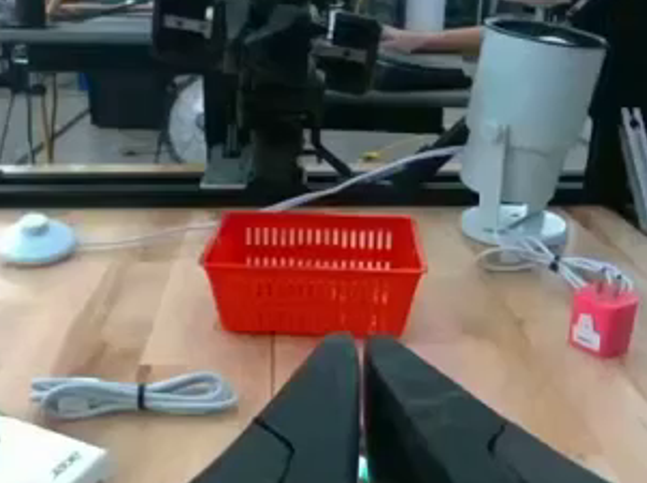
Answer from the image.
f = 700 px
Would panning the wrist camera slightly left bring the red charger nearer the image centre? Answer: no
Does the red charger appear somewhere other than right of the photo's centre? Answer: no
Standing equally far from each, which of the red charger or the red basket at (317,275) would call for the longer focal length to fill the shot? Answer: the red charger
